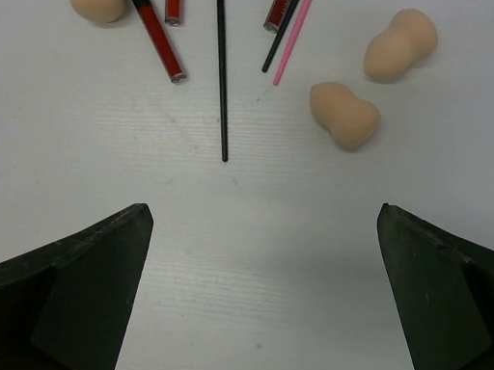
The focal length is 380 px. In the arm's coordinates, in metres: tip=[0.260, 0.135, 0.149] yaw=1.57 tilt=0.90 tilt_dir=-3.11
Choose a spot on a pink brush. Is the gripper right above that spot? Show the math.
Pink brush: pixel (301, 16)
Going straight down, the gripper lands at: (274, 194)
Offset right in the image ≈ 0.023 m
Offset up in the image ≈ 0.140 m
Image right, in the arm's axes = (cos(yaw), sin(yaw)) = (cos(1.57), sin(1.57)) = (0.001, 1.000)
Image up, in the arm's axes = (-sin(yaw), cos(yaw)) = (-1.000, 0.001)
Move = offset right × image right + offset up × image up = 0.023 × (0.001, 1.000) + 0.140 × (-1.000, 0.001) = (-0.140, 0.023) m
Target = tip + move = (0.260, 0.135) + (-0.140, 0.023) = (0.120, 0.158) m
Distance to move = √((-0.140)² + 0.023²) = 0.142 m
Lined up (within 0.02 m)? 0.142 ≥ 0.02, so no
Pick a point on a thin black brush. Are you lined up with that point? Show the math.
Thin black brush: pixel (222, 60)
Going straight down, the gripper lands at: (274, 194)
Offset right in the image ≈ -0.041 m
Offset up in the image ≈ 0.107 m
Image right, in the arm's axes = (cos(yaw), sin(yaw)) = (cos(1.57), sin(1.57)) = (0.001, 1.000)
Image up, in the arm's axes = (-sin(yaw), cos(yaw)) = (-1.000, 0.001)
Move = offset right × image right + offset up × image up = -0.041 × (0.001, 1.000) + 0.107 × (-1.000, 0.001) = (-0.107, -0.041) m
Target = tip + move = (0.260, 0.135) + (-0.107, -0.041) = (0.153, 0.094) m
Distance to move = √((-0.107)² + (-0.041)²) = 0.115 m
Lined up (within 0.02 m)? 0.115 ≥ 0.02, so no
